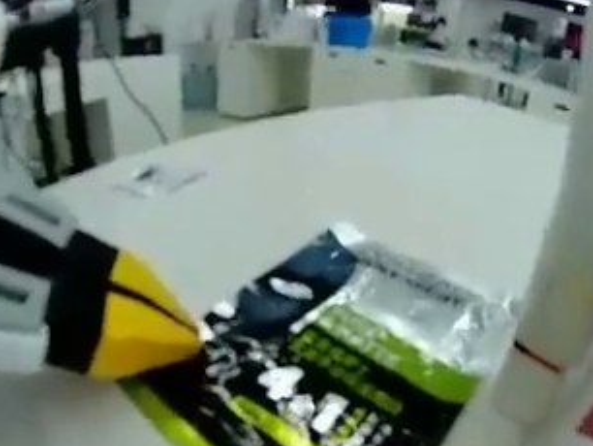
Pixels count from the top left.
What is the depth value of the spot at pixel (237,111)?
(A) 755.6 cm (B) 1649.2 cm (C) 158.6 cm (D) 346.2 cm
(D) 346.2 cm
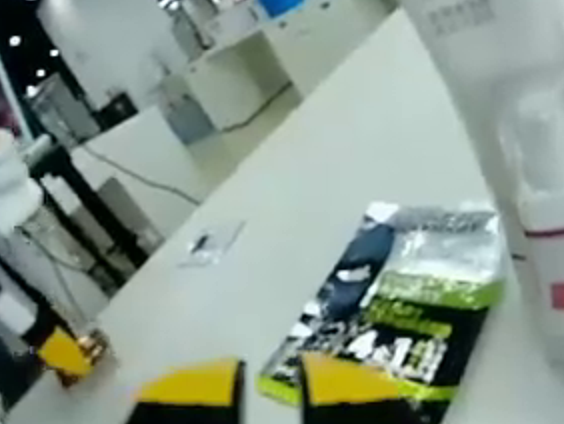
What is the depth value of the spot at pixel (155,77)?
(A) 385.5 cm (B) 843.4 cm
(A) 385.5 cm
